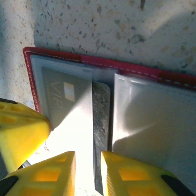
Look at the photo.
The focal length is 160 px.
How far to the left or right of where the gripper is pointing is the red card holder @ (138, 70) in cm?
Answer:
Right 2.0cm
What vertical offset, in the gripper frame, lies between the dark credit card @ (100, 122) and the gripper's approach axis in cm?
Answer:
Up 2.2cm
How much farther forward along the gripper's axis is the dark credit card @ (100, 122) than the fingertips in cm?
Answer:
Around 0.6cm
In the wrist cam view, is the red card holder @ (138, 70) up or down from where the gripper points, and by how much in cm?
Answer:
Up 5.4cm
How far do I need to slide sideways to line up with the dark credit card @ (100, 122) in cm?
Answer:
Right 0.7cm
